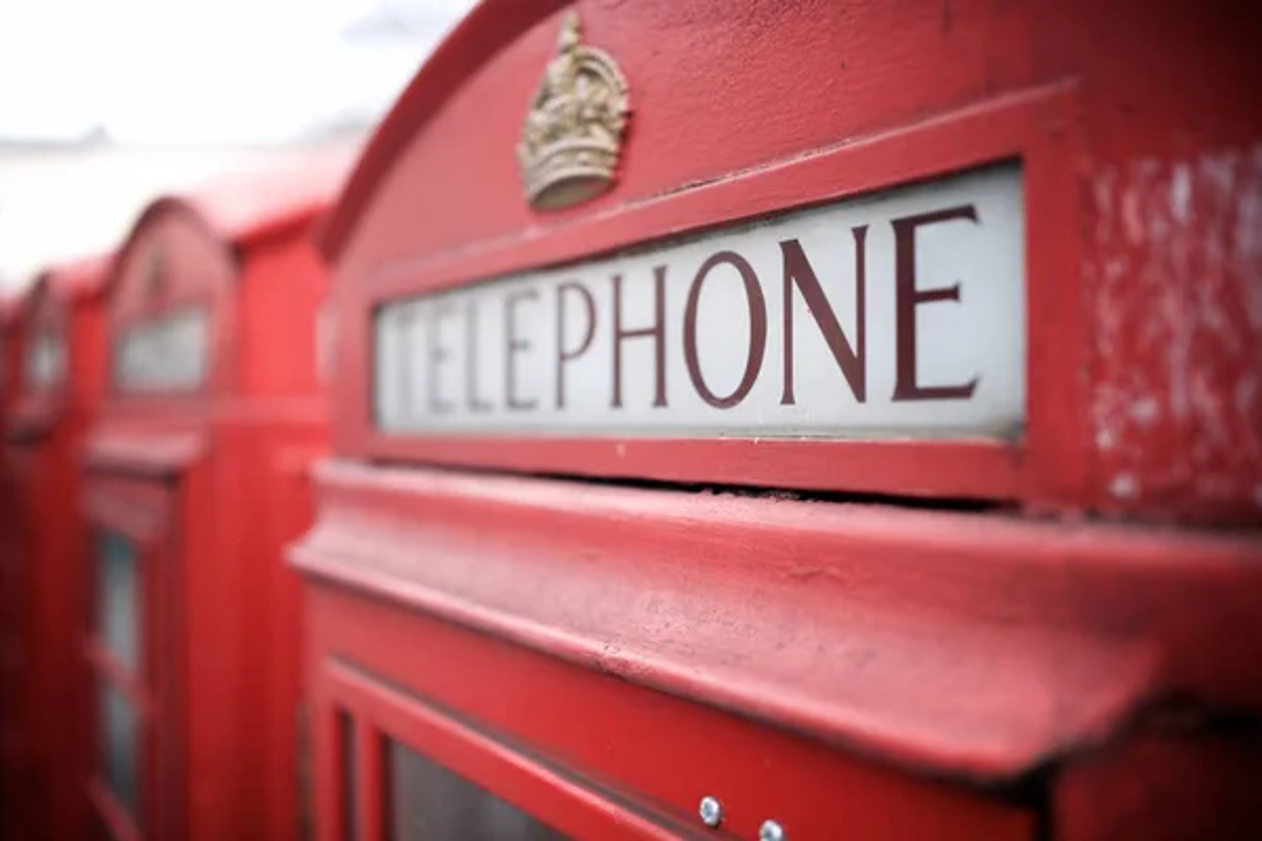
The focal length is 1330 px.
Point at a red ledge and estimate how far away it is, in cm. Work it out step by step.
Pixel: (144, 450)
Edges: (85, 450), (205, 450)
Apparent span = 205 - 85 = 120 px
Actual span ≈ 19.8 cm
Distance from the camera = focal length · actual span / apparent span = 1330 · 19.8 / 120 = 219.4 cm
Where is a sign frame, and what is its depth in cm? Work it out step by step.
Pixel: (783, 192)
Edges: (341, 387), (1080, 286)
Apparent span = √((1080 - 341)² + (387 - 286)²) = 746 px
Actual span ≈ 46.4 cm
Distance from the camera = focal length · actual span / apparent span = 1330 · 46.4 / 746 = 82.7 cm
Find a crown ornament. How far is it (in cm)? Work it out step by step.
Pixel: (573, 125)
Edges: (558, 209), (577, 13)
Apparent span = √((577 - 558)² + (209 - 13)²) = 197 px
Actual span ≈ 15.6 cm
Distance from the camera = focal length · actual span / apparent span = 1330 · 15.6 / 197 = 105.3 cm
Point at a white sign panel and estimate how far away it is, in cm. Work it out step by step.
Pixel: (741, 331)
Edges: (375, 375), (1019, 293)
Apparent span = √((1019 - 375)² + (375 - 293)²) = 649 px
Actual span ≈ 44.7 cm
Distance from the camera = focal length · actual span / apparent span = 1330 · 44.7 / 649 = 91.6 cm
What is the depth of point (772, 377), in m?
0.91
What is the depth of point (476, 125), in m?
1.21
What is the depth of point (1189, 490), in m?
0.72
